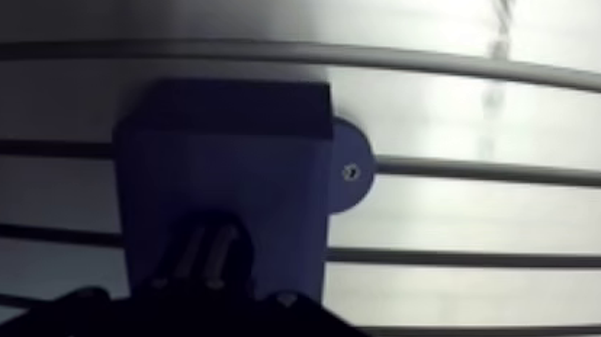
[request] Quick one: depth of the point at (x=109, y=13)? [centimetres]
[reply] roughly 22.9 cm
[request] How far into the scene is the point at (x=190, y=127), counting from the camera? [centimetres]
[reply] roughly 18.2 cm
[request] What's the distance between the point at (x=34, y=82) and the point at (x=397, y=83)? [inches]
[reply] roughly 6.7 in
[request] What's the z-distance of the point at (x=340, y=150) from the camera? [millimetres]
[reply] roughly 241 mm
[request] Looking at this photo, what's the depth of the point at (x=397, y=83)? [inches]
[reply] roughly 9.4 in
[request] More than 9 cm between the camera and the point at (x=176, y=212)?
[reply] yes
